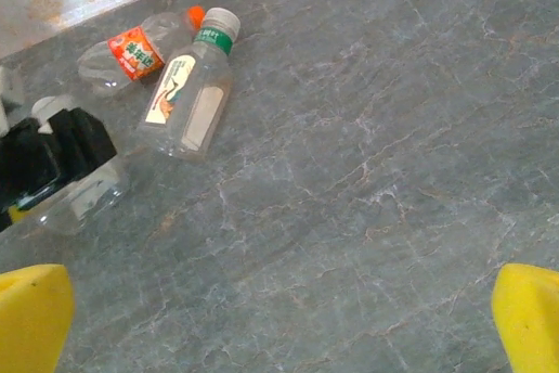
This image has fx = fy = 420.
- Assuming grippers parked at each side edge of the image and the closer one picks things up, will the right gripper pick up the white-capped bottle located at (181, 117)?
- No.
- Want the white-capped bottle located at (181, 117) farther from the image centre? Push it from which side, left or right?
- Right.
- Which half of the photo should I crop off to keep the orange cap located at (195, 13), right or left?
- Right.
